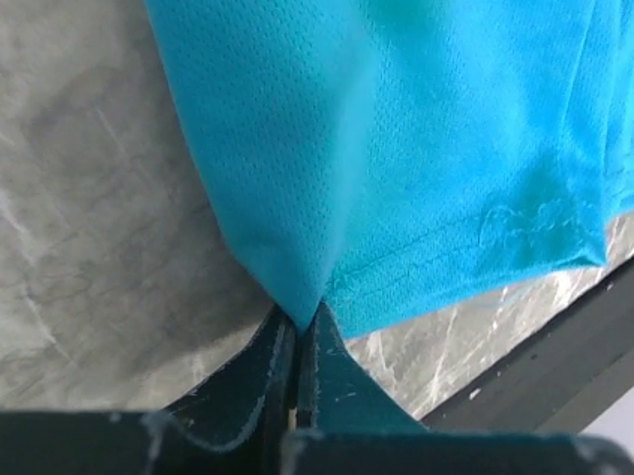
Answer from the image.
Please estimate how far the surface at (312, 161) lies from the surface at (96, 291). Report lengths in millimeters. 53
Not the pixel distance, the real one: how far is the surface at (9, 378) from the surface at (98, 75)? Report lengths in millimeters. 67
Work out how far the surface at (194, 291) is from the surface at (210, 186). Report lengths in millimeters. 29
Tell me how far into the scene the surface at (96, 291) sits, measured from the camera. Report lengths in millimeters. 123
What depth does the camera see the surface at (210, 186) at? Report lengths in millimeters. 121
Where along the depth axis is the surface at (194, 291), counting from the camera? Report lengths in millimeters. 137
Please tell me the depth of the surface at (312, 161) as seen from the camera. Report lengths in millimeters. 121
